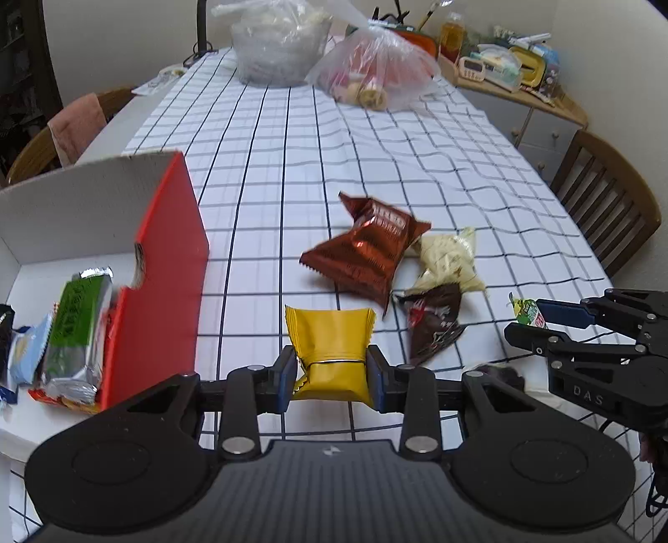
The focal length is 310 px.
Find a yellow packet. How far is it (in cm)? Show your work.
Location: (330, 342)
Endpoints: (328, 399), (330, 310)
Apparent size = sqrt((330 - 328)^2 + (399 - 310)^2) = 89 px
Physical size ≈ 4.3 cm
Distance = focal length * physical size / apparent size = 310 * 4.3 / 89 = 15.0 cm
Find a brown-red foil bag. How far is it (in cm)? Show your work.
Location: (360, 259)
Endpoints: (341, 287), (385, 204)
Apparent size = sqrt((385 - 341)^2 + (287 - 204)^2) = 94 px
Physical size ≈ 7.7 cm
Distance = focal length * physical size / apparent size = 310 * 7.7 / 94 = 25.4 cm
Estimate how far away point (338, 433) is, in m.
0.194
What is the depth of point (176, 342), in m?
0.184
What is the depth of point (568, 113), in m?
0.714
